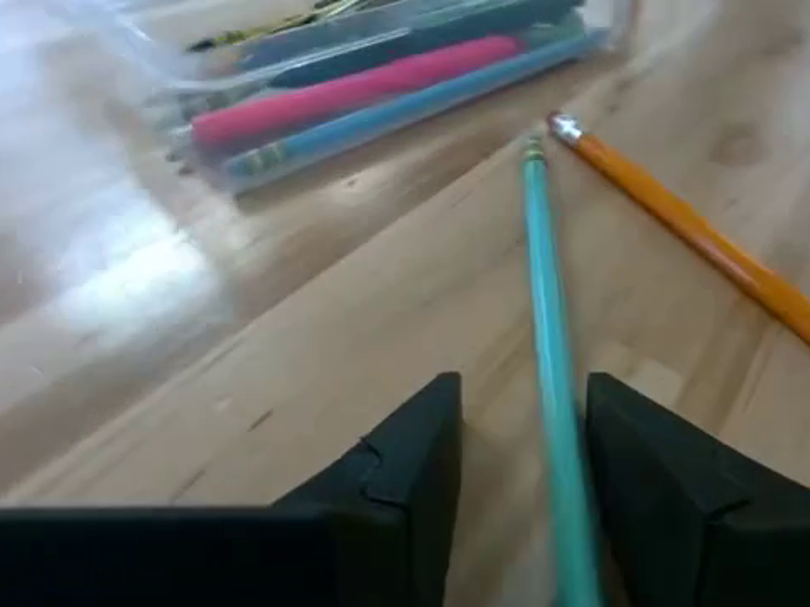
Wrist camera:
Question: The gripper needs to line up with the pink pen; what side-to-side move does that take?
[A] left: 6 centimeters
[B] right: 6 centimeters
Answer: A

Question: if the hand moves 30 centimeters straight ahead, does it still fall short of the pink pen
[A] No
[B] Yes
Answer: A

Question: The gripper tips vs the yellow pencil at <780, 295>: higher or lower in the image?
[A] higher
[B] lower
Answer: B

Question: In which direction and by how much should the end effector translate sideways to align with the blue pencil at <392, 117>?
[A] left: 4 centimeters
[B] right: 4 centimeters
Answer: A

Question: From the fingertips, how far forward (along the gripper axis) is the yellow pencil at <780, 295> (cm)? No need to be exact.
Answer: 3 centimeters

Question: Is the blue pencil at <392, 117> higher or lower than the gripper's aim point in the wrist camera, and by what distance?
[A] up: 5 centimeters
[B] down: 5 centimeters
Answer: A

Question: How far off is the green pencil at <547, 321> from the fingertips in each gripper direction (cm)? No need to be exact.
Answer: right: 1 centimeter, up: 1 centimeter, forward: 2 centimeters

